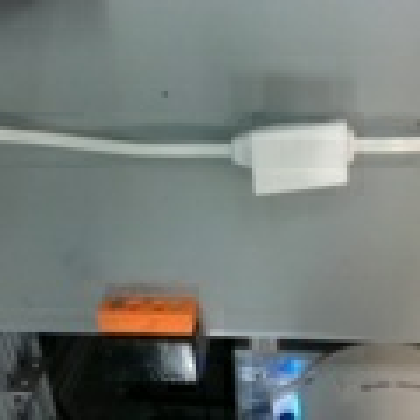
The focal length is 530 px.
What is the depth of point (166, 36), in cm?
24.9
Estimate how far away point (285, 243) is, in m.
0.29
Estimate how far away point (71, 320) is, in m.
0.33
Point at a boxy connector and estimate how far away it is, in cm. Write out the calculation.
Location: (299, 159)
Opposite edges: (236, 163), (351, 150)
Size in the image = √((351 - 236)² + (163 - 150)²) = 116 px
Real size ≈ 5.5 cm
Distance from the camera = focal length · real size / size in the image = 530 · 5.5 / 116 = 25.1 cm
